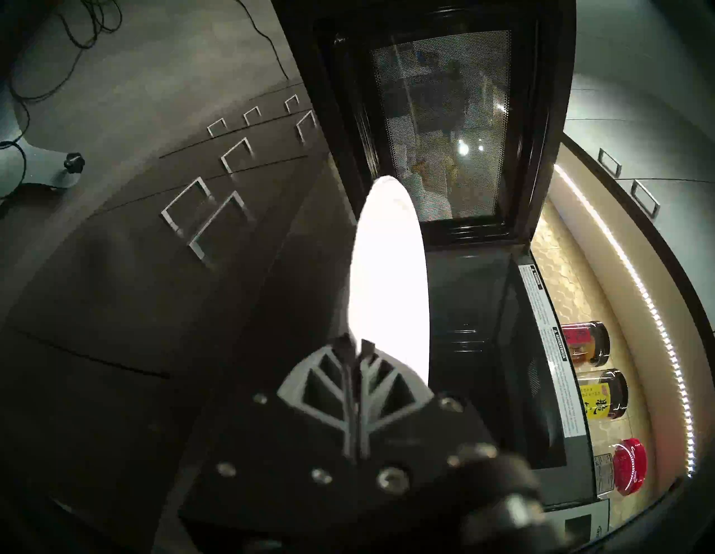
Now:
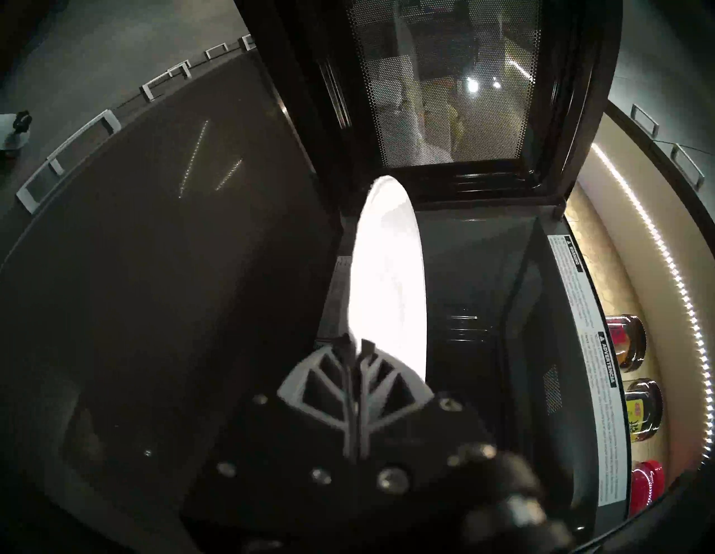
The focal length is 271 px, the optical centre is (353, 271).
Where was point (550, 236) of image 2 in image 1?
[520, 266]
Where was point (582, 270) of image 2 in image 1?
[542, 288]
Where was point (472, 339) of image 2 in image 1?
[472, 350]
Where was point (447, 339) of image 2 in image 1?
[453, 351]
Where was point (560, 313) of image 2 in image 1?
[529, 318]
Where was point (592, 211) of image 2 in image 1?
[572, 240]
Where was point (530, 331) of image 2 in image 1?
[515, 337]
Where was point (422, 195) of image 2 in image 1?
[429, 240]
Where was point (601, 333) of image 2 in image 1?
[555, 328]
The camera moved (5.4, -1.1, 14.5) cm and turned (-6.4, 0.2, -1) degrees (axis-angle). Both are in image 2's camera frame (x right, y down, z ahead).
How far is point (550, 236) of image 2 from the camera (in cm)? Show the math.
Match in image 1: (520, 266)
Lens distortion: too large to triangulate
Depth ≈ 29.8 cm
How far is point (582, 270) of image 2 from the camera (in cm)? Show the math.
Match in image 1: (542, 288)
Lens distortion: too large to triangulate
Depth ≈ 26.0 cm
